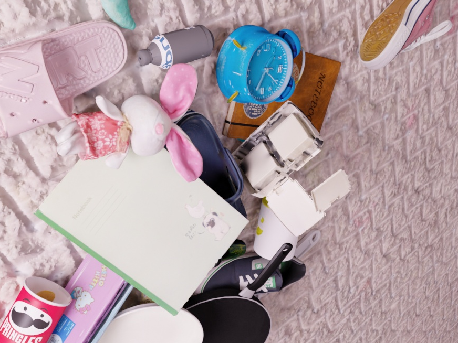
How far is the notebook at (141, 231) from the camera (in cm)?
68.4
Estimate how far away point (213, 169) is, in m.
0.71
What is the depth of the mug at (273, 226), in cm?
91.3
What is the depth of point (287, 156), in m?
0.72
